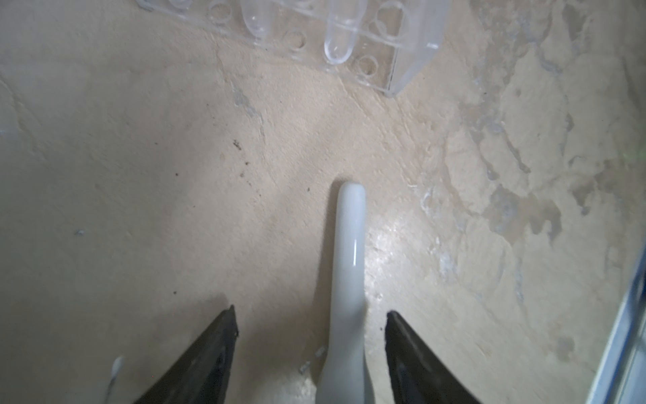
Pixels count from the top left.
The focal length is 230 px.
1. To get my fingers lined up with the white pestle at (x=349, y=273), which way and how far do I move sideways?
right 0.7 in
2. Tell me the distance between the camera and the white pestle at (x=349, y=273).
approximately 3.9 in
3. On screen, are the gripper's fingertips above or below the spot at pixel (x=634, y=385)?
above
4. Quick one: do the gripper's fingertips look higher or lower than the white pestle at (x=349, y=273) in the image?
lower
